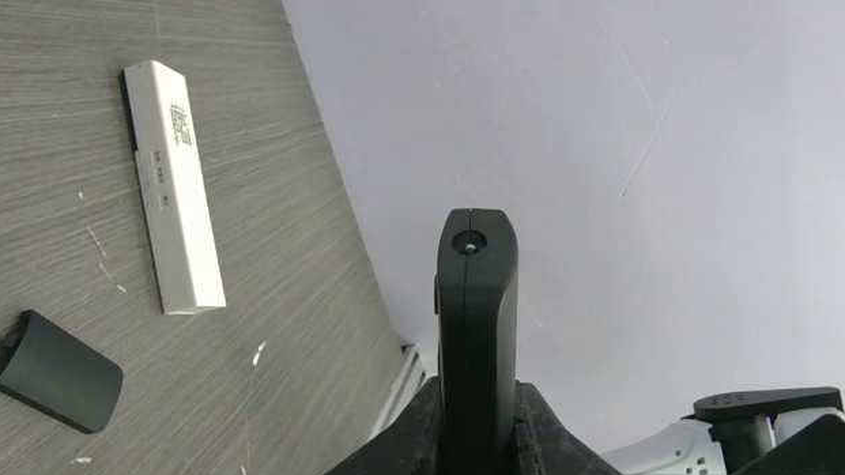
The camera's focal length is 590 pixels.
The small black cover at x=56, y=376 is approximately 4 cm in width.
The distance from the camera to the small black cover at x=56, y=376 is 27 cm.
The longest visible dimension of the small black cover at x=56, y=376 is 6 cm.
